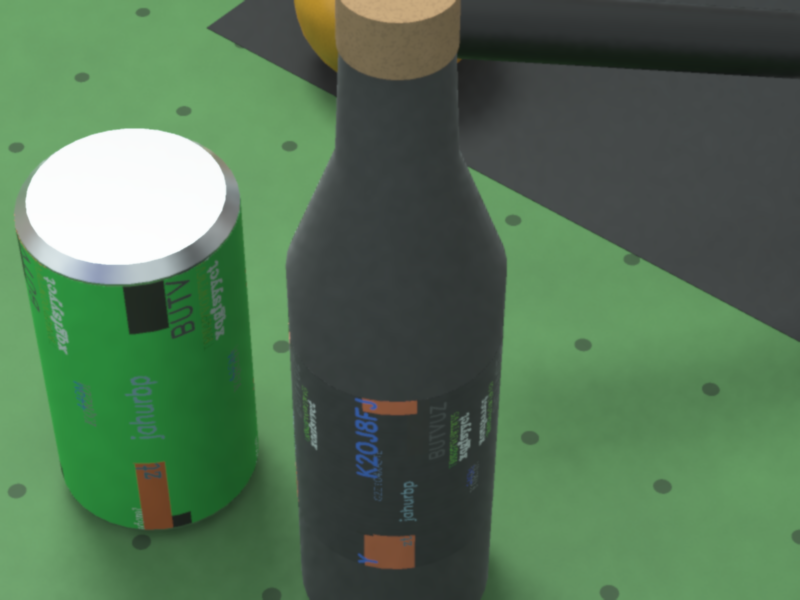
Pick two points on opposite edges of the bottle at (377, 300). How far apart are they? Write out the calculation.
Physical size: about 5.8 cm
Edge pixels: (287, 300), (504, 300)
Size in the image = 504 - 287 = 217 px
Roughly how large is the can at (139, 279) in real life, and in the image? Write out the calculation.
Physical size: about 13.2 cm
Edge pixels: (112, 131), (186, 525)
Size in the image = sqrt((186 - 112)^2 + (525 - 131)^2) = 401 px
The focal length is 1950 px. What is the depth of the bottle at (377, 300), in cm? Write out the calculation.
Depth = focal length * physical size / size in the image = 1950 * 5.8 / 217 = 52.1 cm
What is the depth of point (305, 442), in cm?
55.8
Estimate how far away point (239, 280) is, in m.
0.583
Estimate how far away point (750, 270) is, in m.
0.721
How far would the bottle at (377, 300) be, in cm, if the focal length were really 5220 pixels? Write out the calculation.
Depth = focal length * physical size / size in the image = 5220 * 5.8 / 217 = 139.5 cm
